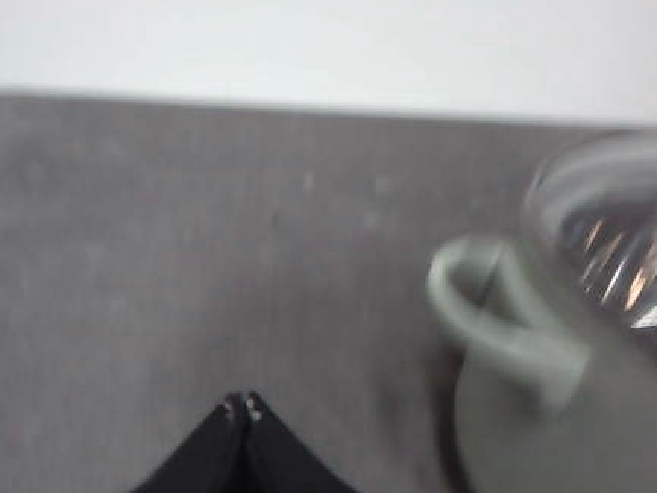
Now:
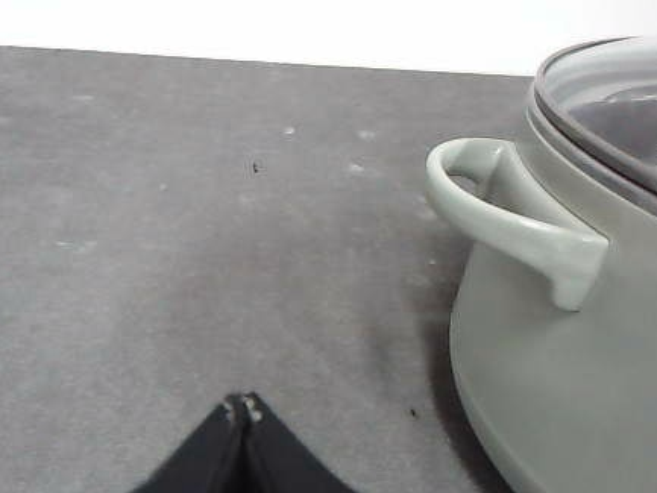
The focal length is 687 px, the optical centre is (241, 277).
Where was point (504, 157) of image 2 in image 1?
[500, 264]
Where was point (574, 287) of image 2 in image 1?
[553, 399]
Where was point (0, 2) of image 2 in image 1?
[37, 49]
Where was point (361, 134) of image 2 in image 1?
[378, 187]
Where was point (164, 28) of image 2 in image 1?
[191, 74]
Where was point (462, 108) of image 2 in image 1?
[476, 159]
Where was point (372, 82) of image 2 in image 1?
[390, 130]
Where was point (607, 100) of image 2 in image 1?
[602, 195]
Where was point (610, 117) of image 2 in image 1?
[605, 210]
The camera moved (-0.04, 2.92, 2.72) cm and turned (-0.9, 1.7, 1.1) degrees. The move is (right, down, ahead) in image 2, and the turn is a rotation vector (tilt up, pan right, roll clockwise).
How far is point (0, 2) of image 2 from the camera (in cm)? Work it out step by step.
Match in image 1: (37, 49)
Lens distortion: small
With the camera's turn undone = (37, 49) rotated by (0.9, -1.7, -1.1) degrees = (9, 39)
Shift in y = 39 - 2 = 37 px
Pixels from centre = 39 - 277 = -238 px
Depth = (focal length * move down - pixels from centre * move ahead) / shift = (687 * 2.92 - (-238) * 2.72) / 37 = (2006.04 - (-647.36)) / 37 = 2653.4 / 37 = 71.7 cm
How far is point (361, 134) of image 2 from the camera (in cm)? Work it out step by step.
Match in image 1: (378, 187)
Lens distortion: small
With the camera's turn undone = (378, 187) rotated by (0.9, -1.7, -1.1) degrees = (355, 174)
Shift in y = 174 - 134 = 40 px
Pixels from centre = 174 - 277 = -103 px
Depth = (focal length * move down - pixels from centre * move ahead) / shift = (687 * 2.92 - (-103) * 2.72) / 40 = (2006.04 - (-280.16)) / 40 = 2286.2 / 40 = 57.2 cm
